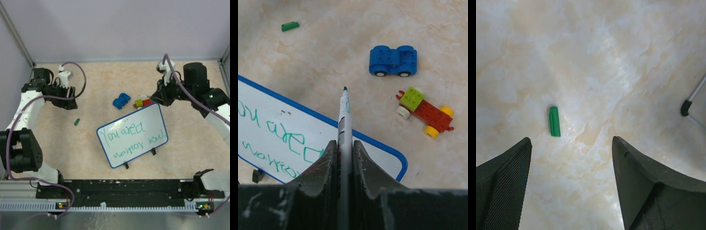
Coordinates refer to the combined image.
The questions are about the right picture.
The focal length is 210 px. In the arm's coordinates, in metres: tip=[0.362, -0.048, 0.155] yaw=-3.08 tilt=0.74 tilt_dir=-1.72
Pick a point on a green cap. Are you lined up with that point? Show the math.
Green cap: at (555, 121)
Spot straight below the gripper: (553, 115)
Gap right in the picture ≈ 0.003 m
Gap up in the picture ≈ -0.007 m
Picture right, in the arm's axes = (cos(yaw), sin(yaw)) = (cos(-3.08), sin(-3.08)) = (-0.998, -0.062)
Picture up, in the arm's axes = (-sin(yaw), cos(yaw)) = (0.062, -0.998)
Move = gap right × picture right + gap up × picture up = 0.003 × (-0.998, -0.062) + (-0.007) × (0.062, -0.998) = (-0.003, 0.007) m
Target = tip + move = (0.362, -0.048) + (-0.003, 0.007) = (0.359, -0.041) m
Length of the move = √((-0.003)² + 0.007²) = 0.008 m
Lined up (within 0.02 m)? 0.008 < 0.02, so yes
